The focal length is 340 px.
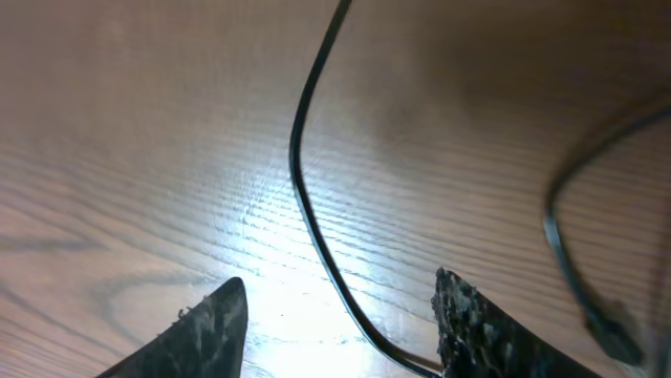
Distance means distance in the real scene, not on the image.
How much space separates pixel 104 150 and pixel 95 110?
22 mm

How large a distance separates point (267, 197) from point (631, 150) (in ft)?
0.553

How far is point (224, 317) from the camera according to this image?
0.079 m

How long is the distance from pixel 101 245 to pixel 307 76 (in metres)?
0.165

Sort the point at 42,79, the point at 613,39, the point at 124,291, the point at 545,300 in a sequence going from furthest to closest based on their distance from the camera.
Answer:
the point at 124,291 → the point at 42,79 → the point at 545,300 → the point at 613,39

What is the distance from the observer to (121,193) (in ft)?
0.646

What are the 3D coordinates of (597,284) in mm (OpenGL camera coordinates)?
(126, -46, -160)

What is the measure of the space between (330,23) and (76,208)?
0.608ft

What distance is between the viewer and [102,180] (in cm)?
19.7

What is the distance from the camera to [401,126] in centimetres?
16.0

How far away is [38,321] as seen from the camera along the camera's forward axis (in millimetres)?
234

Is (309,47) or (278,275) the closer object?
(309,47)

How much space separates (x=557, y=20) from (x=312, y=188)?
0.129 metres

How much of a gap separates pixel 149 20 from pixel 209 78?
0.138 ft

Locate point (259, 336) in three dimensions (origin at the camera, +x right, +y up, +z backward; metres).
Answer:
(-0.044, -0.089, -0.202)

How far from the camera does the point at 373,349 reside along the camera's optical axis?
19.0 centimetres

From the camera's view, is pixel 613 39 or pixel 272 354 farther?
pixel 272 354

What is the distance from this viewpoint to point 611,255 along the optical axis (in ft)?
0.513

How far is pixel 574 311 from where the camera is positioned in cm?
16.5

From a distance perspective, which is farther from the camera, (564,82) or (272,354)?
(272,354)

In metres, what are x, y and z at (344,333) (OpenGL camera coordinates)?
(0.007, -0.082, -0.191)

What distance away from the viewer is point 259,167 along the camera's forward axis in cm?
17.8

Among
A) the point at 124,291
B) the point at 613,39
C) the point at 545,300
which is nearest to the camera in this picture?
the point at 613,39
